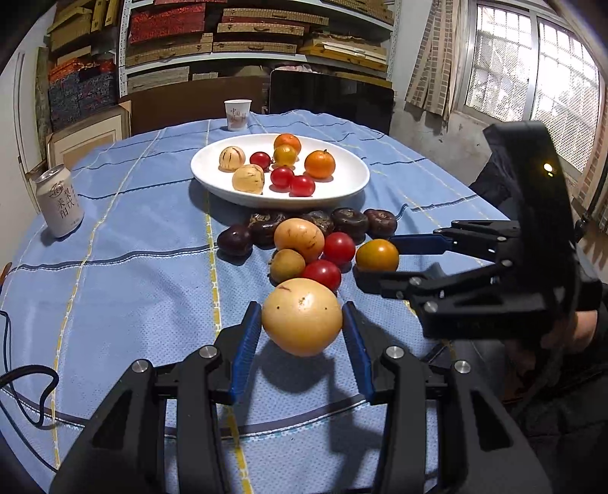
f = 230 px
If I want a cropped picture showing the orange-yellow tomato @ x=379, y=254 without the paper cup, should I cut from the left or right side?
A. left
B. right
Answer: A
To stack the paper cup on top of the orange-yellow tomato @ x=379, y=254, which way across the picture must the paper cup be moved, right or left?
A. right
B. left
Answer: A
